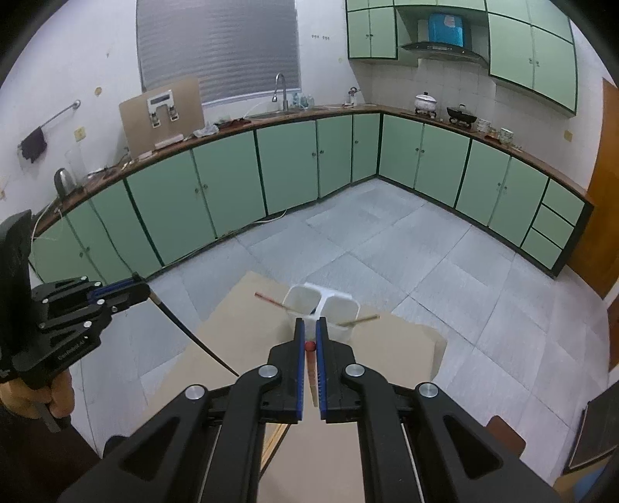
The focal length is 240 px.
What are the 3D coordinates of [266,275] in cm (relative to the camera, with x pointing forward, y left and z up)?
(141.5, 26.0, -7.1)

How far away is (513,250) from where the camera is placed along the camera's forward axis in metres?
1.496

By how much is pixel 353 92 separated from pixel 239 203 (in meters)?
1.815

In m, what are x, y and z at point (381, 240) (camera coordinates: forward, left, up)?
(1.621, -0.502, 0.165)

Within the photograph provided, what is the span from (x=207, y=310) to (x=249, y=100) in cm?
170.9

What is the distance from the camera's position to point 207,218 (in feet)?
4.855

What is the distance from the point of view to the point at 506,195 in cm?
135.8

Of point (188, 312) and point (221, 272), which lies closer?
point (188, 312)

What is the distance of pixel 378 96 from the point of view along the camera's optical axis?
227.5 centimetres

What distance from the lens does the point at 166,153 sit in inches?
42.05

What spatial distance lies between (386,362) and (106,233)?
154.3 cm

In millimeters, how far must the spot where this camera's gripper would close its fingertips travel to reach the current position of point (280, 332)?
460

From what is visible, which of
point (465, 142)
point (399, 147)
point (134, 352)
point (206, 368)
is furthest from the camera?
point (399, 147)

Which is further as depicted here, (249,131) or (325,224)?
(325,224)

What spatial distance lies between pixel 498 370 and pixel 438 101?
96.46 inches

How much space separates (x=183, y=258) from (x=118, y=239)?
0.516 meters

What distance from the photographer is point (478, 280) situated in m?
1.294

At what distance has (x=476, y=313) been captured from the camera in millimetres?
1119

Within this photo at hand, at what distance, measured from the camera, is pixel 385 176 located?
7.628 ft

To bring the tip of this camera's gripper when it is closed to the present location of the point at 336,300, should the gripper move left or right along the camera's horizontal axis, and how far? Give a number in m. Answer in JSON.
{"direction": "right", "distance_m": 0.053}

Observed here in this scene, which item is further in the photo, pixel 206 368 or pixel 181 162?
pixel 181 162

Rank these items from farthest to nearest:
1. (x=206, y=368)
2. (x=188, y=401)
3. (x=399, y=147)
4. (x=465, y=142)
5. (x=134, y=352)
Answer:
(x=399, y=147) → (x=465, y=142) → (x=134, y=352) → (x=206, y=368) → (x=188, y=401)

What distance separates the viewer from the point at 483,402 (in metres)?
0.744

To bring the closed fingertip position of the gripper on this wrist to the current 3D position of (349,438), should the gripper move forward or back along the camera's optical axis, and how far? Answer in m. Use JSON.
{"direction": "forward", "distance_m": 0.243}

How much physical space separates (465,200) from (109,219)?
2.656m

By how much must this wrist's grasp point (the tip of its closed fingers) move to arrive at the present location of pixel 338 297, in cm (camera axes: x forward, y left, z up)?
(35.8, -5.8, -3.3)

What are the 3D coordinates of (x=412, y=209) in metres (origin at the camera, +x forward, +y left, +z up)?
(1.936, -0.910, 0.486)
